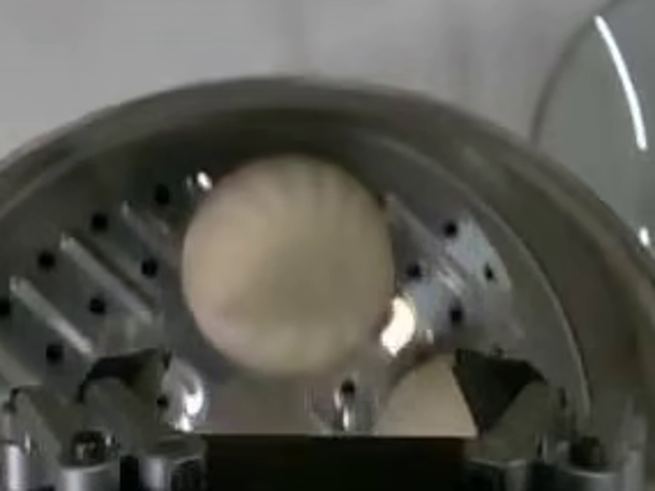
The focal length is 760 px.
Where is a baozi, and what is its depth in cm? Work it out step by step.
Location: (289, 268)
Edge pixels: (288, 155), (288, 376)
Size in the image = 376 - 155 = 221 px
Actual size ≈ 7.6 cm
Distance = focal length * actual size / size in the image = 760 * 7.6 / 221 = 26.1 cm
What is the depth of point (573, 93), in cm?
46.5
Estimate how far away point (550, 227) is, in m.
0.267
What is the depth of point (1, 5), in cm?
40.6
